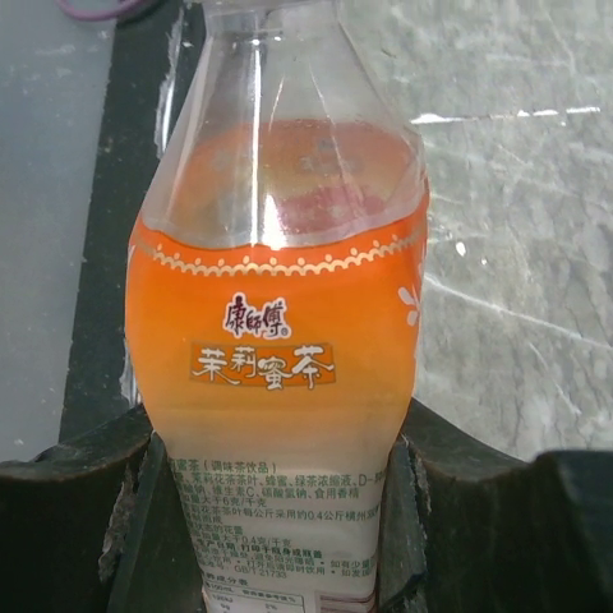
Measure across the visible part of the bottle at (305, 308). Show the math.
Real size ≈ 5.1 cm
Endpoints: (127, 296), (417, 316)
Size in pixels = √((417 − 127)² + (316 − 296)²) = 291 px
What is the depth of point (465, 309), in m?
0.286
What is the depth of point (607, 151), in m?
0.286
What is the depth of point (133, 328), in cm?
8.8
